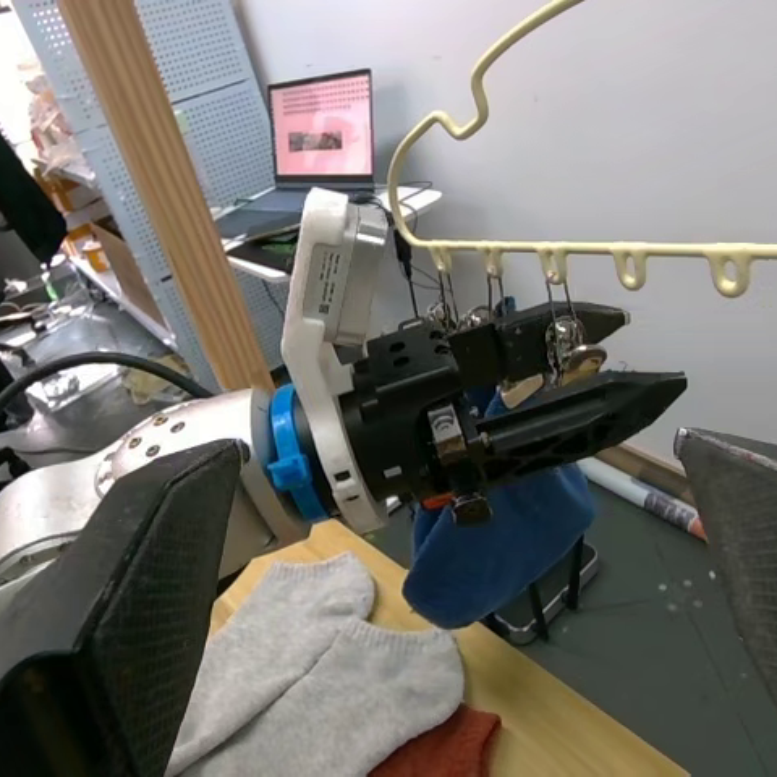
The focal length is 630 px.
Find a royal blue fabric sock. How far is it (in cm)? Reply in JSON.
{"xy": [468, 570], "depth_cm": 32.1}
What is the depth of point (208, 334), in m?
0.531
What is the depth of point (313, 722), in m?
0.366
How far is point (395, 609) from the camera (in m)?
0.428
